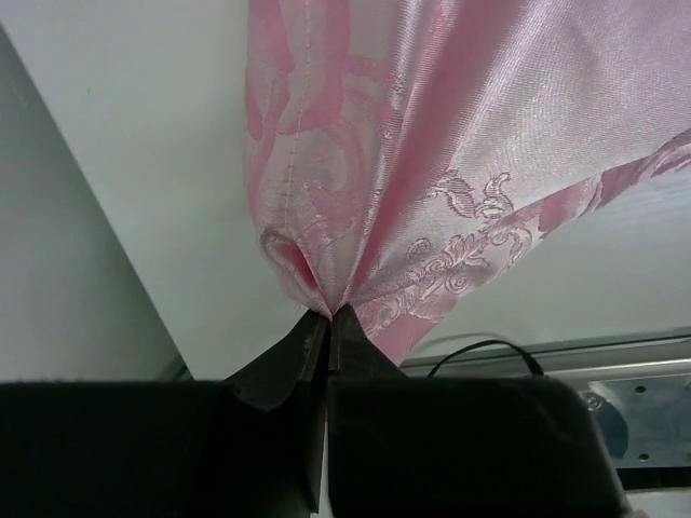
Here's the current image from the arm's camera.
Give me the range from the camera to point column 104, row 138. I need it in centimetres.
It's 28.7 cm away.
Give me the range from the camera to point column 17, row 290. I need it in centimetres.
It's 32.4 cm away.
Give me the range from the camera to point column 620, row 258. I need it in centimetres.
It's 24.0 cm away.
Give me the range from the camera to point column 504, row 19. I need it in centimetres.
It's 17.5 cm away.
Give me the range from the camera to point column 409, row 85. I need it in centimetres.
It's 18.4 cm away.
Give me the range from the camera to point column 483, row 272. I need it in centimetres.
It's 22.7 cm away.
